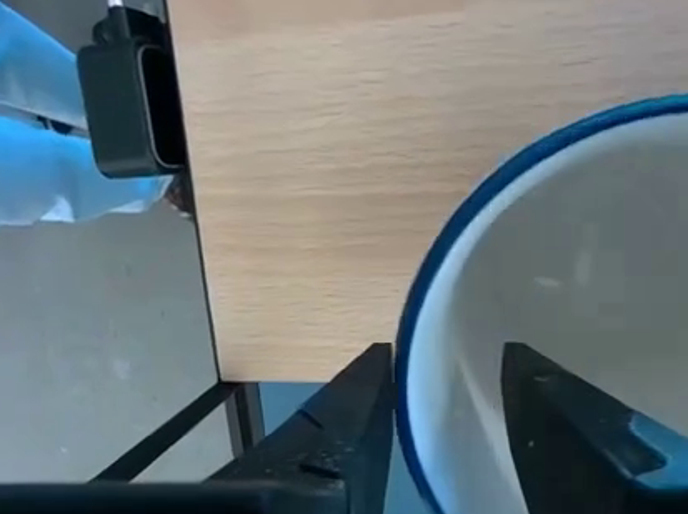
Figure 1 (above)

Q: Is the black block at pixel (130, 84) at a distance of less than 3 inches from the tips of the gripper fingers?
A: no
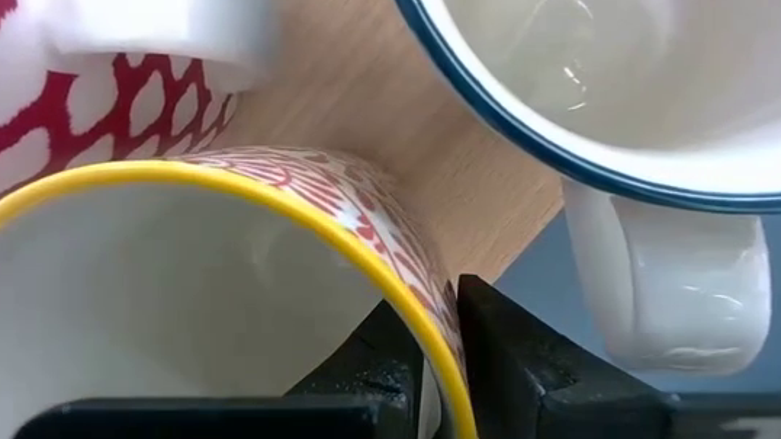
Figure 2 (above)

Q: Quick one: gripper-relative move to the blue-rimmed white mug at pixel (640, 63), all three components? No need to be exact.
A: right: 3 inches, up: 2 inches and forward: 3 inches
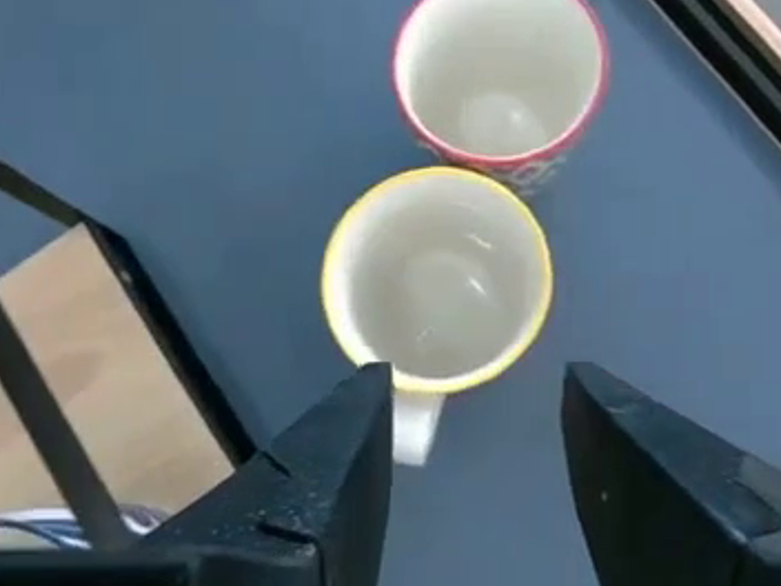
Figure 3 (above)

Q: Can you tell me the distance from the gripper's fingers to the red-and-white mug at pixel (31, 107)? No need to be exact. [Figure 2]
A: 4 inches
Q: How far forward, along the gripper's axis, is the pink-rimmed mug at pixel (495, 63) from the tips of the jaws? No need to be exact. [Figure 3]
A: 8 inches
